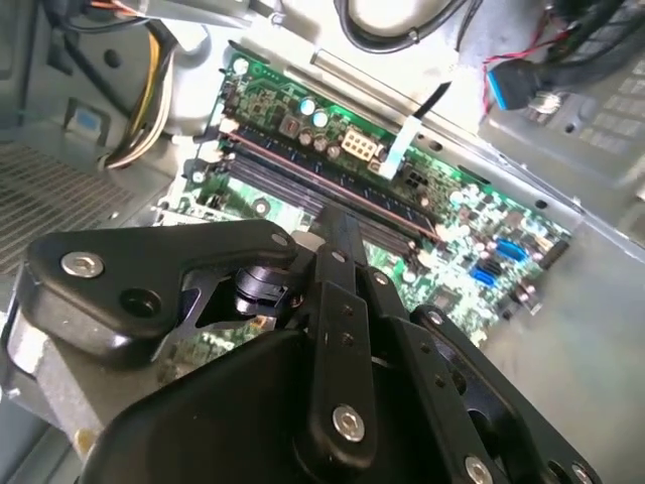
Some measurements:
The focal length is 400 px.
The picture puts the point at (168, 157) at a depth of 25.8 cm.
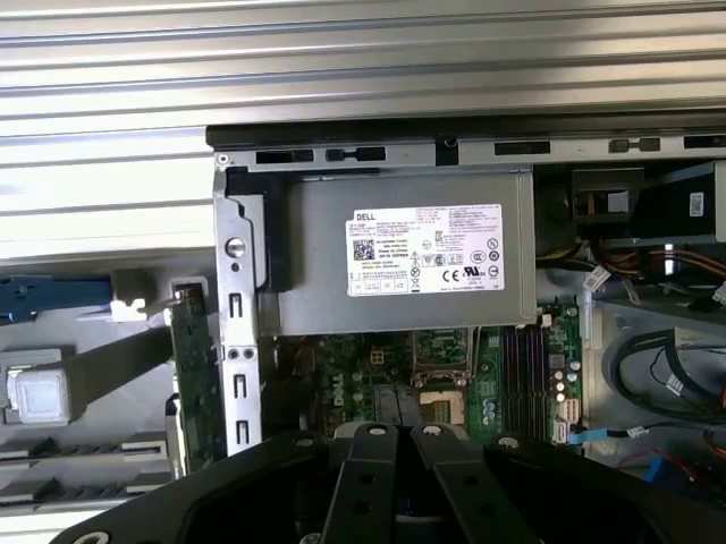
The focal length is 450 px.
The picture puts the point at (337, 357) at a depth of 36.7 cm.
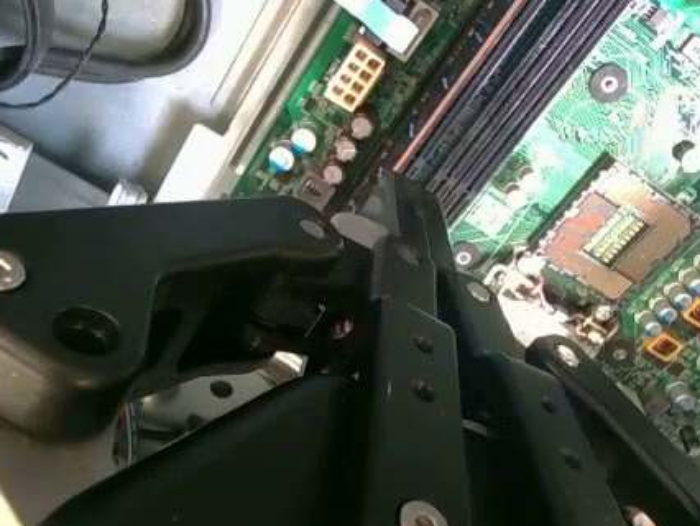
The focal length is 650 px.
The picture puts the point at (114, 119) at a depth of 22.8 cm.
